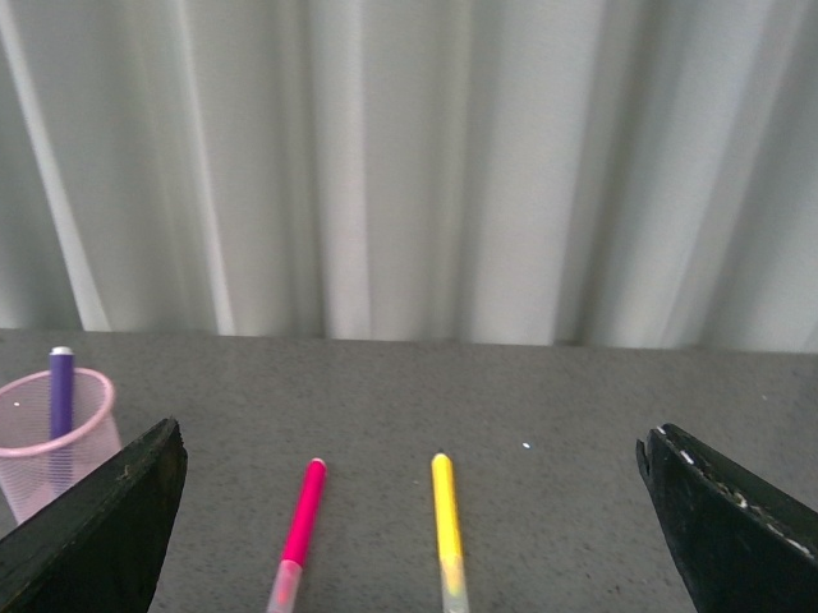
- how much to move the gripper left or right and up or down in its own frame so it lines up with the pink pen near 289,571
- Move 2.2 in left and 10.3 in down.
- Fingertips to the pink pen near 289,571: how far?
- It measures 12.0 in.
